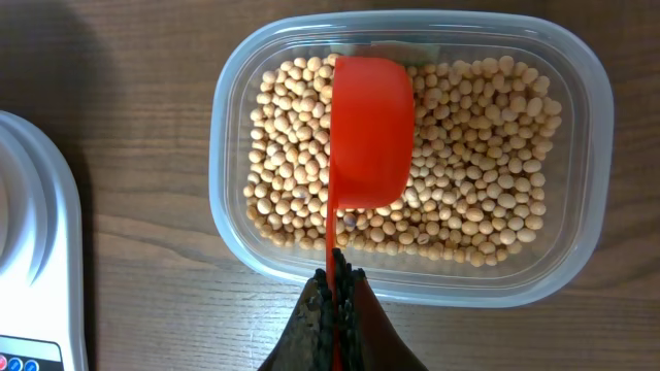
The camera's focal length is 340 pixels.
[request] whether pixel (50,64) is farther from the viewer than pixel (489,277)
(Y/N)
[reply] Y.
